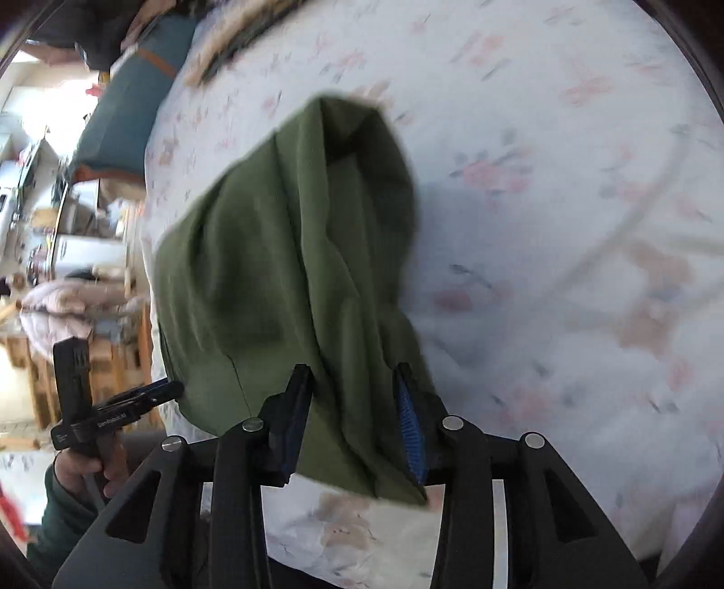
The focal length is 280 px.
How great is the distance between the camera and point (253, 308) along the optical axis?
152 millimetres

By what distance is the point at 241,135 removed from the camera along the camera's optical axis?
0.936 ft

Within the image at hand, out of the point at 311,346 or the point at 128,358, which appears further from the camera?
the point at 128,358

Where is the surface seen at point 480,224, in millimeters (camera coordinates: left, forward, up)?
(-77, 151, 46)

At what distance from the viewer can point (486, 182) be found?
0.147m

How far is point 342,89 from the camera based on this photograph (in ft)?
0.678

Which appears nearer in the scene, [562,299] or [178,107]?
[562,299]

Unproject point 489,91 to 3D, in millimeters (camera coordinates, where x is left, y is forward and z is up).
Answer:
(-97, 137, 148)

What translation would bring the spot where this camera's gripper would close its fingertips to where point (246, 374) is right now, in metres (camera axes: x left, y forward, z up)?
(0.069, 0.040, -0.011)

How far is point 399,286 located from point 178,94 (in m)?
0.656

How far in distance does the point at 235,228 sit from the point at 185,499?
12.8 centimetres

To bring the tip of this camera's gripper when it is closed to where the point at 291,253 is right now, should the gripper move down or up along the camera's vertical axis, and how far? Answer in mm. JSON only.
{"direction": "up", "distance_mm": 58}

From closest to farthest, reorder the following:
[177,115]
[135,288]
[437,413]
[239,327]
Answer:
[437,413]
[239,327]
[177,115]
[135,288]

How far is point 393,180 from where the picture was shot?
14.7 centimetres

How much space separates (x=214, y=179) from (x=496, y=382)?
374mm

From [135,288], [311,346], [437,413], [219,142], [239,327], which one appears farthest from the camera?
[135,288]

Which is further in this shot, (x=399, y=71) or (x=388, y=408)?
(x=399, y=71)

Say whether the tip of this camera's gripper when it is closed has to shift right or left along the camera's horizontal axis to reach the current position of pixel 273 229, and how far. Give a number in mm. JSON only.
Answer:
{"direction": "left", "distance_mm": 38}

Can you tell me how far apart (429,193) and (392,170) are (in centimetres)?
3.8

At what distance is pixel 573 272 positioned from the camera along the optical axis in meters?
0.119

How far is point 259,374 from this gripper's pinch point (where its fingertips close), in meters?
0.067

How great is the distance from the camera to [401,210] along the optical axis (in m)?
0.157

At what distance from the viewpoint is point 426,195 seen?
169mm

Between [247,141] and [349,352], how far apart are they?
0.963 feet

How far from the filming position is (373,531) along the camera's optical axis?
0.573 ft

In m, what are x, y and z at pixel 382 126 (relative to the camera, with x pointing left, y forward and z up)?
(-0.016, 0.125, 0.091)

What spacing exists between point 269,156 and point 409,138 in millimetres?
107
